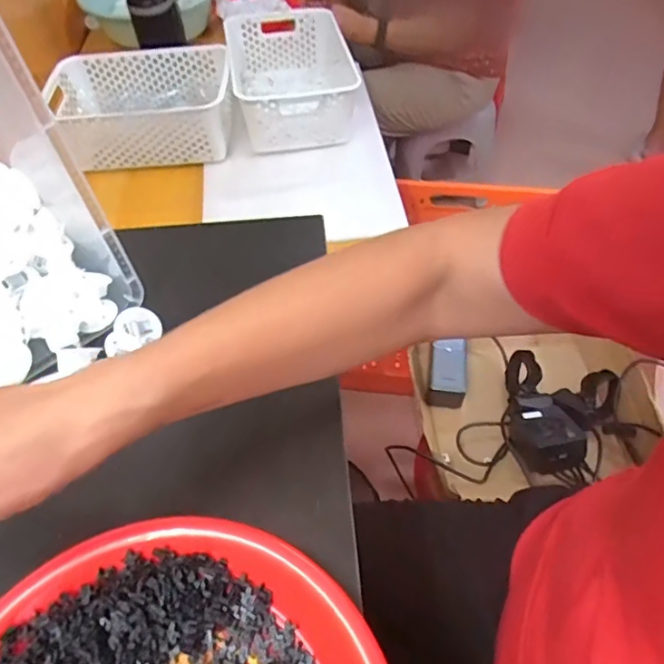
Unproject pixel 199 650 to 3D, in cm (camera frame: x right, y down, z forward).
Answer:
(-6.9, 16.6, 28.1)

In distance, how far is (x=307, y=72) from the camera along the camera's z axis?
1.095 meters

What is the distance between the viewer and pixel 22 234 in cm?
43.4

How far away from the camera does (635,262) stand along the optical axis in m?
0.223

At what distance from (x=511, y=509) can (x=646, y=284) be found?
1.181ft

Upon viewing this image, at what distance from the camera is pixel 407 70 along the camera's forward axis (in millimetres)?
1260

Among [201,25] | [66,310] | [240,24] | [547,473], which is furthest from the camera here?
[201,25]

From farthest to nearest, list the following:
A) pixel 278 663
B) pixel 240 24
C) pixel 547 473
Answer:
pixel 240 24 > pixel 547 473 > pixel 278 663

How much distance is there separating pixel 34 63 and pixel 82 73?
5.77 inches

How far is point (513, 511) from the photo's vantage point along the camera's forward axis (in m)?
0.520

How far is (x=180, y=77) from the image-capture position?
98.3 cm

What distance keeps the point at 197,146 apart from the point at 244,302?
71.9cm

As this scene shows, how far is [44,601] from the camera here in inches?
11.35

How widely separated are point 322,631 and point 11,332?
11.66 inches

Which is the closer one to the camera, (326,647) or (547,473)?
(326,647)

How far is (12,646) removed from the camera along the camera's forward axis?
276 mm

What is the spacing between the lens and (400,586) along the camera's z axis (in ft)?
1.641

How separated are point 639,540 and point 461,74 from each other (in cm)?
125.6

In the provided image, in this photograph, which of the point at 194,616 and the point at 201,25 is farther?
the point at 201,25

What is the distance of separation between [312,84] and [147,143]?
0.371m

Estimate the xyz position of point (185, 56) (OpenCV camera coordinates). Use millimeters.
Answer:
(-261, -490, 963)

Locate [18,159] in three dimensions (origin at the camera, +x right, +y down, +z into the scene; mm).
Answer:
(-252, -139, 434)
